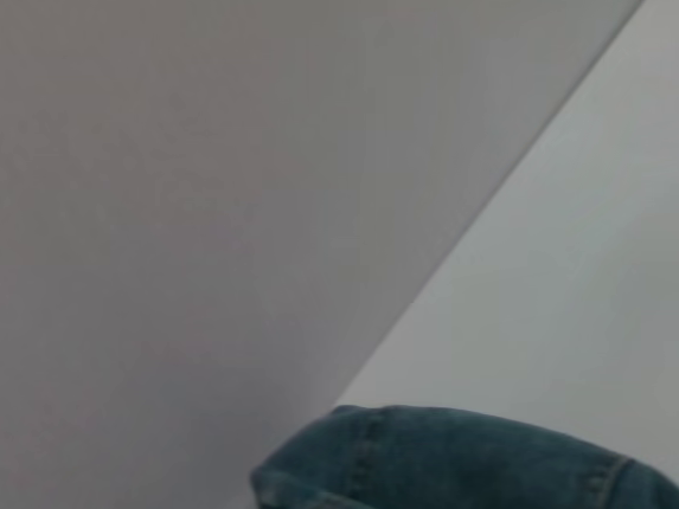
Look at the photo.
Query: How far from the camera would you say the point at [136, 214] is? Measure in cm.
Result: 31.0 cm.
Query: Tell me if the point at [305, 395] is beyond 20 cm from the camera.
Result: Yes.
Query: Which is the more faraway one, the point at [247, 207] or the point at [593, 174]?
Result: The point at [593, 174].
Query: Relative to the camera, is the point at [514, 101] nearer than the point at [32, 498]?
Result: No.
